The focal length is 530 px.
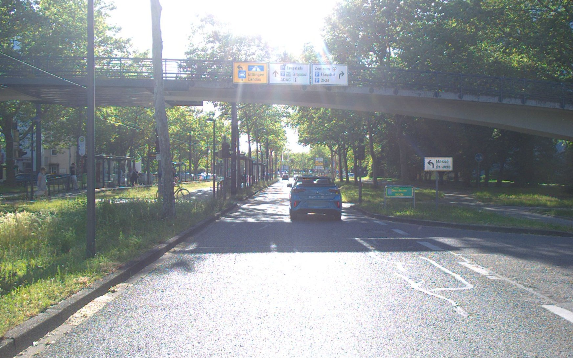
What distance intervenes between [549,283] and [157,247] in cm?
664

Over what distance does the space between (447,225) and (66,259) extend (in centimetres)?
1139

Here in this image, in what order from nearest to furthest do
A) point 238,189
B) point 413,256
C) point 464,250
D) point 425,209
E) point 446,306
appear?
1. point 446,306
2. point 413,256
3. point 464,250
4. point 425,209
5. point 238,189

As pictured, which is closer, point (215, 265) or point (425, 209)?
point (215, 265)

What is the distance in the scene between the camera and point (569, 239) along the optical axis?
12510mm

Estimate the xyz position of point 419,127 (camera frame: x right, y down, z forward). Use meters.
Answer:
(13.41, -4.94, 53.17)

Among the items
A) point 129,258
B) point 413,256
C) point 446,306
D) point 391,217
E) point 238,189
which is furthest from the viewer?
point 238,189

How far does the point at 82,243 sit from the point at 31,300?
4734mm

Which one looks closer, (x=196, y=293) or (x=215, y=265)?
(x=196, y=293)

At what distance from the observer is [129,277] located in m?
7.71

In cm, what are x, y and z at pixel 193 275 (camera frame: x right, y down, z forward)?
(-140, 138, 800)

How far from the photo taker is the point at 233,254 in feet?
32.5

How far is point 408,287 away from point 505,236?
22.6 feet

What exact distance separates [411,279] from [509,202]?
800 inches

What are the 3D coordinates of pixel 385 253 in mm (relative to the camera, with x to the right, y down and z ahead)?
(1904, 1363, 10233)

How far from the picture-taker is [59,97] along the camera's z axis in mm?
26238

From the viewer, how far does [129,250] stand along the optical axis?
943 centimetres

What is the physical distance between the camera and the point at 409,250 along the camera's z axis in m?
10.5

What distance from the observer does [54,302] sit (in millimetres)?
5583

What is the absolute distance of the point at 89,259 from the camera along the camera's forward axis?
816 cm

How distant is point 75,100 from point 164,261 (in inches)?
819

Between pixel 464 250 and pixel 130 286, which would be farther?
pixel 464 250

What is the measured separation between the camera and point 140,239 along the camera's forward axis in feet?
32.9
